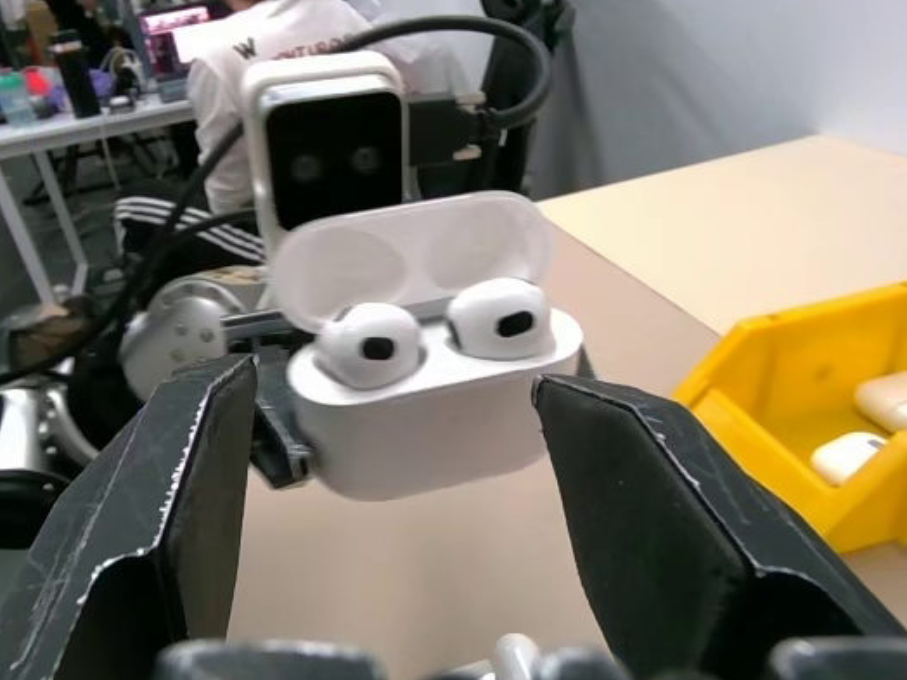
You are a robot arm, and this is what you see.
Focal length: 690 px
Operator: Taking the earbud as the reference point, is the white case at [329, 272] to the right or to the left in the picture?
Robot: left
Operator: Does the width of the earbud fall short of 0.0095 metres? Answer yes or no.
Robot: no
